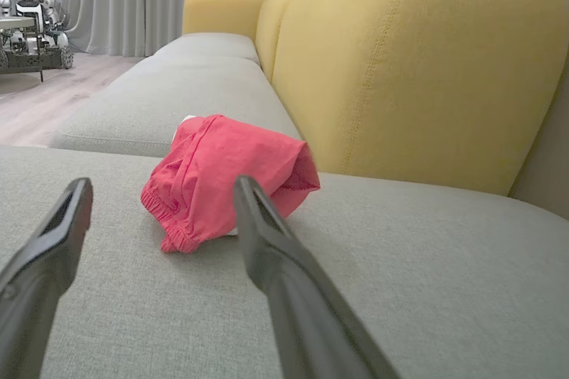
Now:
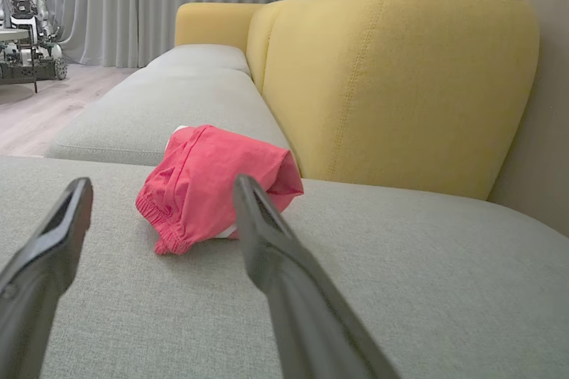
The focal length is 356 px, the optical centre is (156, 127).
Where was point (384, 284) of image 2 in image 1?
[407, 287]
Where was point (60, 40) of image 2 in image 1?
[66, 28]
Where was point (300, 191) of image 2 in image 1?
[316, 185]
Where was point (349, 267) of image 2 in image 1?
[368, 268]
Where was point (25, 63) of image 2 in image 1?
[31, 52]
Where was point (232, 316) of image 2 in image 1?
[244, 320]
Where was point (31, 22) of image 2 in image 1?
[37, 10]
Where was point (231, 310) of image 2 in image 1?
[243, 314]
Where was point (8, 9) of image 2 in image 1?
out of view
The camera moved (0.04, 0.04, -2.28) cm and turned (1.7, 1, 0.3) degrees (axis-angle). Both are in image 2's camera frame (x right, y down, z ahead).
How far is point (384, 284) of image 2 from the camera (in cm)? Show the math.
Match in image 1: (407, 287)
Lens distortion: small
Corrected for the turn = (407, 287) rotated by (-1.7, -1, -0.3) degrees = (402, 297)
Shift in x = 402 - 384 = 18 px
Pixels from centre = 402 - 156 = 246 px
Depth = (focal length * move right - pixels from centre * move ahead) / shift = (356 * 0.04 - 246 * (-2.28)) / 18 = (14.24 - (-560.88)) / 18 = 575.12 / 18 = 32.0 cm
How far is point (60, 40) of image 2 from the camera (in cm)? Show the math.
Match in image 1: (66, 28)
Lens distortion: small
Corrected for the turn = (66, 28) rotated by (-1.7, -1, -0.3) degrees = (60, 39)
Shift in y = 39 - 40 = -1 px, too small to triangulate
Depth: about 390.8 cm
